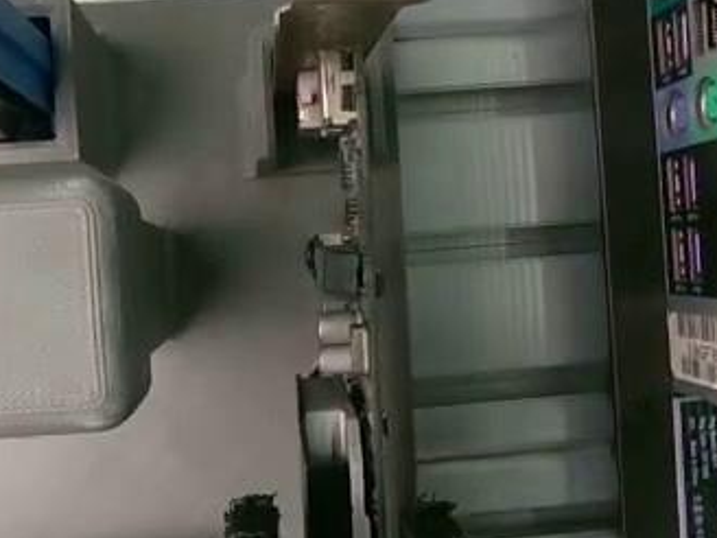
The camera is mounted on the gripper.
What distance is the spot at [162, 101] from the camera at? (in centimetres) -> 22.9 centimetres, roughly.
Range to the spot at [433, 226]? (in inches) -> Looks like 9.6 inches.
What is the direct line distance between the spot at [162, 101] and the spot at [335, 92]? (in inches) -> roughly 3.5 inches
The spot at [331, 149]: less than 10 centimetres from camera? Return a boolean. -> False
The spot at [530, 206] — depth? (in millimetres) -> 246 millimetres from the camera.
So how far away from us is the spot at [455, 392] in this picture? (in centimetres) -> About 24.5 centimetres from the camera.
